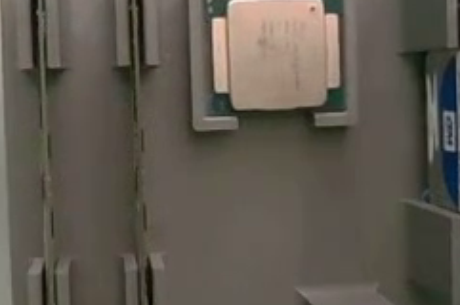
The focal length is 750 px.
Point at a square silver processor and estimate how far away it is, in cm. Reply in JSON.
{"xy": [275, 56], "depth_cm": 28.7}
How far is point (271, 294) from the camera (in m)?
0.30
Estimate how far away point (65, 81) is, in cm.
29.6
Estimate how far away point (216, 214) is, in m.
0.30
